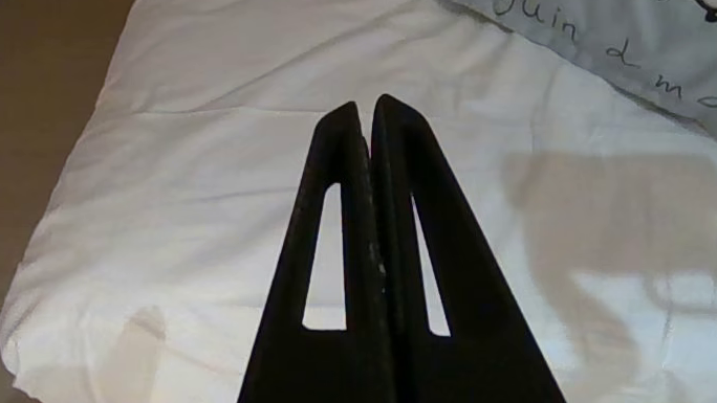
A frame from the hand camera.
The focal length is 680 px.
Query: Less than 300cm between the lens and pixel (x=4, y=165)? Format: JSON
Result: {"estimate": true}
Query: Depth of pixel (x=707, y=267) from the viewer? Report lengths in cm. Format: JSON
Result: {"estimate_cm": 43.9}
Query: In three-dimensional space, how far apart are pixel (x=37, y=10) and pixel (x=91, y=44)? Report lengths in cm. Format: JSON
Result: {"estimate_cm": 21.3}
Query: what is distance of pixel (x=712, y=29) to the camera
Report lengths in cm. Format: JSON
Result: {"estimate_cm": 47.4}
